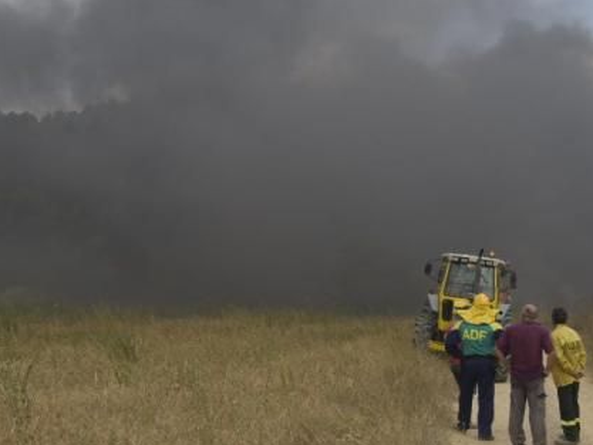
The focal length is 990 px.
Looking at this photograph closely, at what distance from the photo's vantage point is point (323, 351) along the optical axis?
818 inches

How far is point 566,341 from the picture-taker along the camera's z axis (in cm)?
1351

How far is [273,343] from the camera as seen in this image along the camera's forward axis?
23.9 meters

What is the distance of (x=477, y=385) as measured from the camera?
14.7 m

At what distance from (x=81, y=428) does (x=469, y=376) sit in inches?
240

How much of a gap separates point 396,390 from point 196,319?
24.3m

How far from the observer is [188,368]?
15.6 m

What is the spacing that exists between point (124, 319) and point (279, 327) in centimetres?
610

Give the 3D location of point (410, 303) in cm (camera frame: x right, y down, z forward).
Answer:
(784, 555, 6796)

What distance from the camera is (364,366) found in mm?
17228

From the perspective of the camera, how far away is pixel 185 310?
47.3 m

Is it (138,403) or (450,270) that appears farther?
(450,270)

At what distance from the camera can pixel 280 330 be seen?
32257 millimetres

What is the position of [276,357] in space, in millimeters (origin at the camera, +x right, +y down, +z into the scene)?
(-362, 2546, 18935)

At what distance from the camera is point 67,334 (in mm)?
26513

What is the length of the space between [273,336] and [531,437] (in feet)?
45.6

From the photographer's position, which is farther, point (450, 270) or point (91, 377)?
point (450, 270)

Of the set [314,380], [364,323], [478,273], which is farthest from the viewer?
[364,323]

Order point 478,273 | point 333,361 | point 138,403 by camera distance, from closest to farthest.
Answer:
1. point 138,403
2. point 333,361
3. point 478,273

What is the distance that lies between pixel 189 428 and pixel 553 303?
53097mm

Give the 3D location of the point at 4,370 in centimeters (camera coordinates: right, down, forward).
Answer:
(-318, 161, 1109)

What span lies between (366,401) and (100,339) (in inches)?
464

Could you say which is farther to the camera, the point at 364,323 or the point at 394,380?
the point at 364,323
